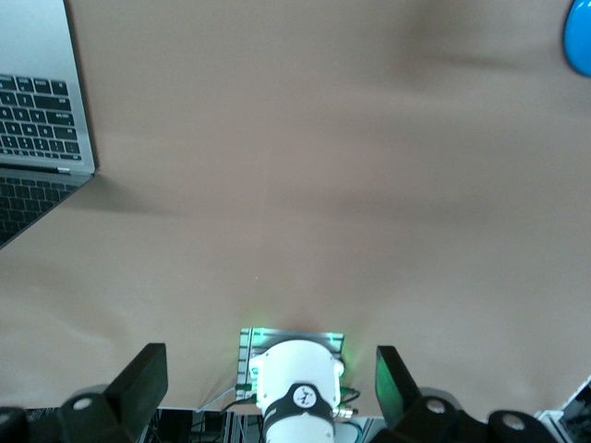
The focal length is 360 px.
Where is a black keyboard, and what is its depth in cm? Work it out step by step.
Position in the image: (38, 128)
Edge pixels: (40, 78), (40, 157)
Apparent span = 157 - 78 = 79 px
Real span ≈ 10.2 cm
Distance = focal length * real span / apparent span = 360 * 10.2 / 79 = 46.5 cm
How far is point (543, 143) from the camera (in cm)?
49.8
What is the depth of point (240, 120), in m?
0.462
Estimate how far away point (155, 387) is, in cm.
13.9
